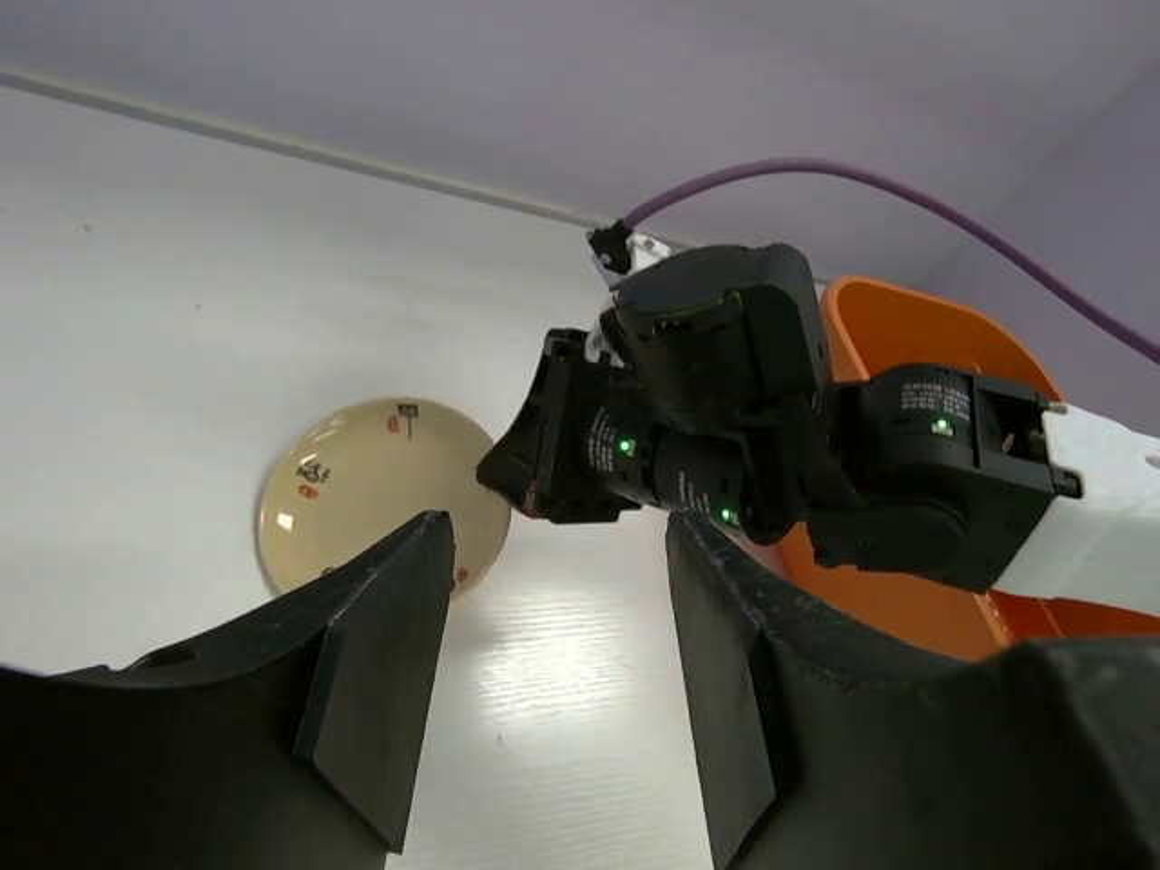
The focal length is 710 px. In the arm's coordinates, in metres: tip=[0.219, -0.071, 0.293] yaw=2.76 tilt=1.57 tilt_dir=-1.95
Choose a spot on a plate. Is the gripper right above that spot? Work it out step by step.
Plate: at (363, 479)
Going straight down, the gripper lands at: (334, 802)
Offset right in the picture ≈ -0.022 m (measured parallel to the ground, though from here the point appears right of the landing spot)
Offset up in the picture ≈ 0.182 m
Picture right, in the arm's axes = (cos(yaw), sin(yaw)) = (cos(2.76), sin(2.76)) = (-0.928, 0.372)
Picture up, in the arm's axes = (-sin(yaw), cos(yaw)) = (-0.372, -0.928)
Move = offset right × picture right + offset up × picture up = -0.022 × (-0.928, 0.372) + 0.182 × (-0.372, -0.928) = (-0.047, -0.177) m
Goal = tip + move = (0.219, -0.071) + (-0.047, -0.177) = (0.172, -0.248) m
Distance to move = √((-0.047)² + (-0.177)²) = 0.183 m
Lined up (within 0.02 m)? 0.183 ≥ 0.02, so no
